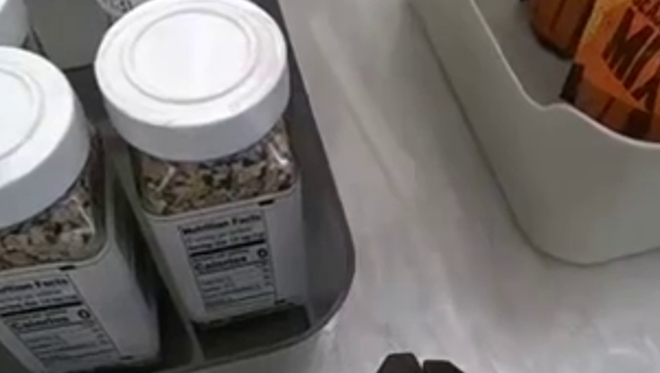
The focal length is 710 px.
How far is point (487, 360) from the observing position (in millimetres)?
246

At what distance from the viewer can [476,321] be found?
0.255 m

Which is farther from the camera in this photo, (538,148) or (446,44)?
(446,44)

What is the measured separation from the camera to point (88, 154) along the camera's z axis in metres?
0.176

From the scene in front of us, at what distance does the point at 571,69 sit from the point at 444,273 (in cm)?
10.7

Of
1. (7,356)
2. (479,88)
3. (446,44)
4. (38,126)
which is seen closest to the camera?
(38,126)

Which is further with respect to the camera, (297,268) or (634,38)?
(634,38)

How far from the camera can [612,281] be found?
26.4cm

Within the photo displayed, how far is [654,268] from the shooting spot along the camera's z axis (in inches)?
10.49

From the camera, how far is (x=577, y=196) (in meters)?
0.226

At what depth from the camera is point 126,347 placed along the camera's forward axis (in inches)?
8.59

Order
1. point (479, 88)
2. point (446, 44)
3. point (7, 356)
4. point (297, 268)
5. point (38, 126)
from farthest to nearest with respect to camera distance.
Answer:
point (446, 44), point (479, 88), point (7, 356), point (297, 268), point (38, 126)

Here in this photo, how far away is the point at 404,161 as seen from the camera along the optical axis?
0.299 metres

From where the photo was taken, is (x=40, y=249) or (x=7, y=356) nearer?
(x=40, y=249)

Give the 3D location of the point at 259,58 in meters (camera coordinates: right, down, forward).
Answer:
(-0.017, -0.030, 0.175)

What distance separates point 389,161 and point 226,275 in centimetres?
10.9

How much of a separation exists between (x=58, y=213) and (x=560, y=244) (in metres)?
0.169

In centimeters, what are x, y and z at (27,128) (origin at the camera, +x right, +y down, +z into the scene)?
(-6.7, -1.2, 16.3)

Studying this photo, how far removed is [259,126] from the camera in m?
0.169

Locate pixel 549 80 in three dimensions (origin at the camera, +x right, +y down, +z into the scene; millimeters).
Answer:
(99, -47, 323)

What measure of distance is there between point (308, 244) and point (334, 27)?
0.160 m

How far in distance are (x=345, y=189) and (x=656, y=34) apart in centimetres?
12.7
